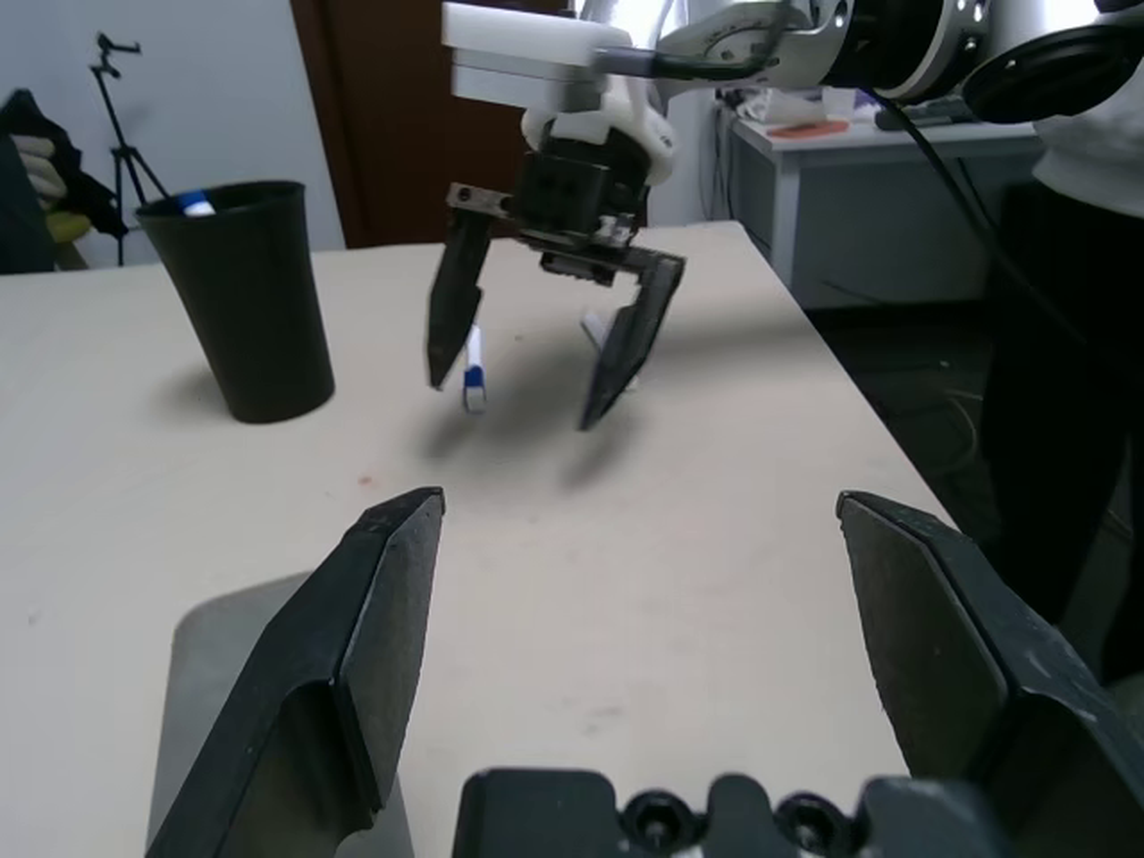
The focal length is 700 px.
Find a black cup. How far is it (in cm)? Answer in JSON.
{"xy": [236, 260], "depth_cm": 33.6}
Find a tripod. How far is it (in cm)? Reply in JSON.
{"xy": [126, 156], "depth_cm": 205.8}
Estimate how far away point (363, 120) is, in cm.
210.5
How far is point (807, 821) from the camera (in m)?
0.060
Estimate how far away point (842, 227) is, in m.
2.018
